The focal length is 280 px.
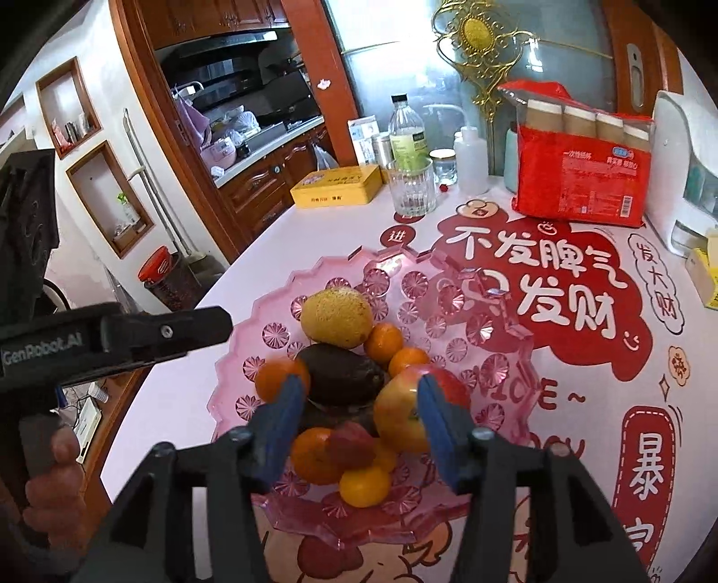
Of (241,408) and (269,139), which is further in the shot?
(269,139)

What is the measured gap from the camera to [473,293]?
238mm

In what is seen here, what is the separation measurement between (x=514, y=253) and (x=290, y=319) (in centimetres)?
31.2

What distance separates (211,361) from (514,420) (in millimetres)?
371

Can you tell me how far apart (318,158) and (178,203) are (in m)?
1.008

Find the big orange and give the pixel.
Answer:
[280, 378]

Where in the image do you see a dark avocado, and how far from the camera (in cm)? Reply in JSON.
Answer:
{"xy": [340, 374], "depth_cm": 22.9}

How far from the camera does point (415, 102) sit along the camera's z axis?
1.566ft

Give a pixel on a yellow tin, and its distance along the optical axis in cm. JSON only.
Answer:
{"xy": [336, 191], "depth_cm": 52.3}

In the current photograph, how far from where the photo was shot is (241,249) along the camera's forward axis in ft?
4.078

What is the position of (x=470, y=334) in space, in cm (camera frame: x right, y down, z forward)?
(10.0, 2.3, 23.6)

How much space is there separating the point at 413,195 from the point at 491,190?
18.0 centimetres

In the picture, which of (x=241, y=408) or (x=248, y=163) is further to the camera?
(x=248, y=163)

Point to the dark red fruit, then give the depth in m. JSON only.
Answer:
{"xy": [352, 444], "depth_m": 0.152}

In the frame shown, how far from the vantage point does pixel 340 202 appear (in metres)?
0.540

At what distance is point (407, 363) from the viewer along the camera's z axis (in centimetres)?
23.2

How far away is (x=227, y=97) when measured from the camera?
1.387 metres

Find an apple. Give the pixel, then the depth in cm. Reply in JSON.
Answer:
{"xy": [404, 412], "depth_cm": 17.1}

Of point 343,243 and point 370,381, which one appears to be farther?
point 343,243

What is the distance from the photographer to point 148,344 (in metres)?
0.084

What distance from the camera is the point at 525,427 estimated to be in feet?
0.462

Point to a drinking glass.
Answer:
(411, 191)

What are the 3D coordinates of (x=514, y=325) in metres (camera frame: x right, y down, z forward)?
(0.123, 0.013, 0.195)
